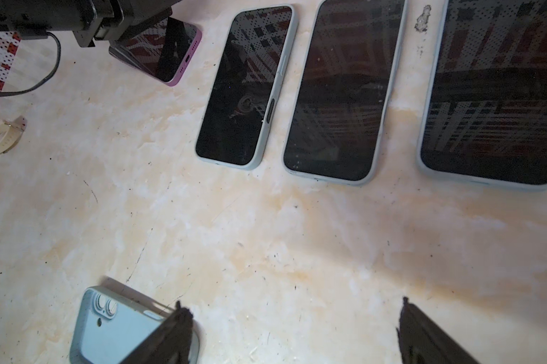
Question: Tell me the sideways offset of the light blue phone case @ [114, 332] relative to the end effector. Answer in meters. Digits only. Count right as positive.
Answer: -0.175

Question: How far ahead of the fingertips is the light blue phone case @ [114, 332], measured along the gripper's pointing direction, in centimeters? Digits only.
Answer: 9.1

